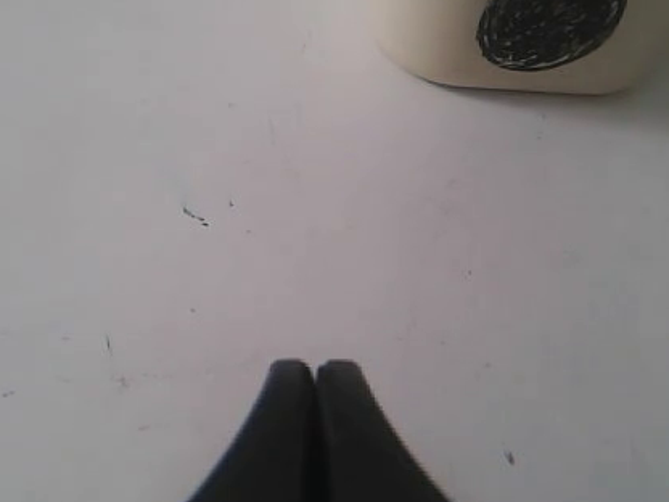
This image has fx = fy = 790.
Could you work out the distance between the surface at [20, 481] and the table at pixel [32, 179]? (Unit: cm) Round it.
14
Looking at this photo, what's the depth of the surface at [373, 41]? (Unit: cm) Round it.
43
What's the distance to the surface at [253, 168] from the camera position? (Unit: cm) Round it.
35
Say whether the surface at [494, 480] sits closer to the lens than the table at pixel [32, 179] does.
yep
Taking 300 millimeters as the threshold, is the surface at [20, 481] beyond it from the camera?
nope
